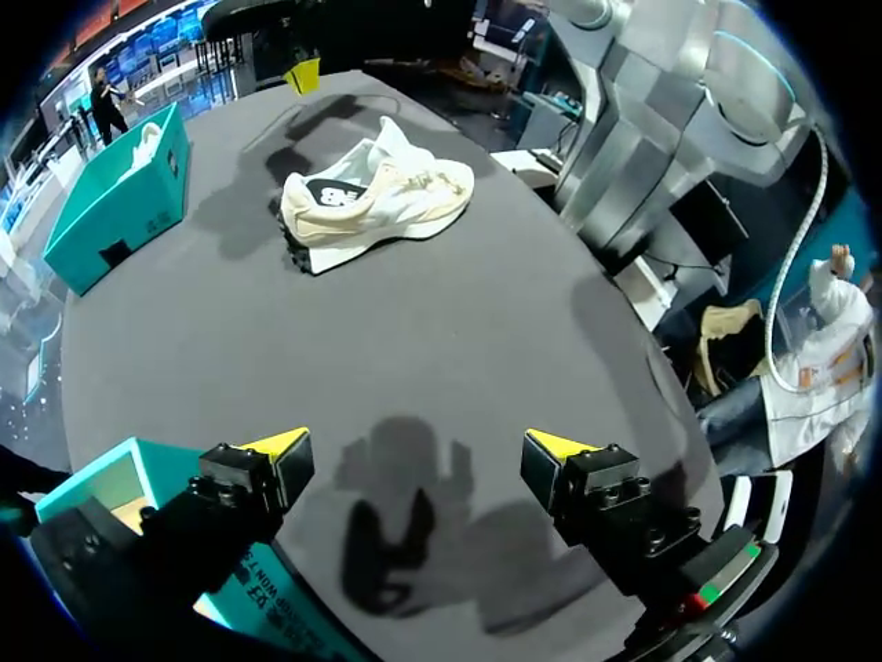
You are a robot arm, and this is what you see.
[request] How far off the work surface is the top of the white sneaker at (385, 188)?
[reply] ~13.4cm.
